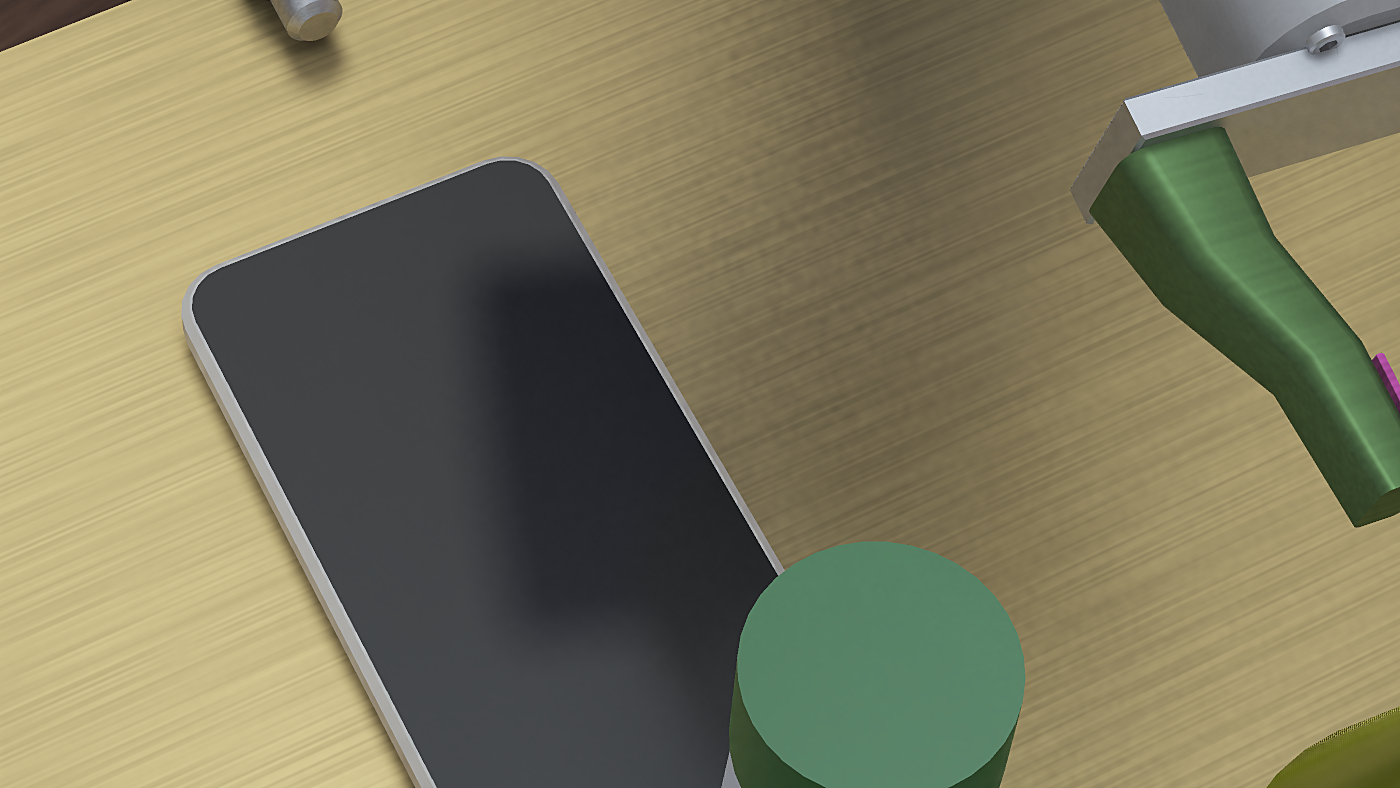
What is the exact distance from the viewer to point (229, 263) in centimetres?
68.2

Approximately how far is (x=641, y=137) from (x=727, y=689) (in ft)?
0.392

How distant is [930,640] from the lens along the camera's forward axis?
39.7 centimetres

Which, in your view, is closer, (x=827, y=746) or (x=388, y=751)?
(x=827, y=746)

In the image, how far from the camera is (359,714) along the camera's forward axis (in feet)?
2.119

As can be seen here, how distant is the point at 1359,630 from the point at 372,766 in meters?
0.172

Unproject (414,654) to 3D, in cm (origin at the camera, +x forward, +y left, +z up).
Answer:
(64.3, 4.8, -4.4)

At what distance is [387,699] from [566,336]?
3.06 inches

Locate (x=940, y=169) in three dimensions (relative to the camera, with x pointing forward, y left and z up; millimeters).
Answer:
(709, -45, 42)

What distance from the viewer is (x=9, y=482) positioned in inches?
26.22

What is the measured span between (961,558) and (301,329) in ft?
0.404

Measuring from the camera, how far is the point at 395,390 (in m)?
0.669

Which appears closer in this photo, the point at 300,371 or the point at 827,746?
the point at 827,746

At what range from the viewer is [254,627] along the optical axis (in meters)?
0.653

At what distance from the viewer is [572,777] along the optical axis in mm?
632

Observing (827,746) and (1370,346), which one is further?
(1370,346)

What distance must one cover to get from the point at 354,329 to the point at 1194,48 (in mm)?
225

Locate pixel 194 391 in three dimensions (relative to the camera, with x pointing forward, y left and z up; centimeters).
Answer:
(67.7, 9.0, 0.0)

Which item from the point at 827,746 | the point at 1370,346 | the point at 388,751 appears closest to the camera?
the point at 827,746

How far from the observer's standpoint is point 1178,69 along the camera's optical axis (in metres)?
0.723

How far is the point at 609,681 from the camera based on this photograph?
0.642m

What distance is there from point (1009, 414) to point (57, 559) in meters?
0.170

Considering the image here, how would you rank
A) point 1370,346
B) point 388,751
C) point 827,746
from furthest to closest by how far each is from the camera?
point 1370,346 → point 388,751 → point 827,746
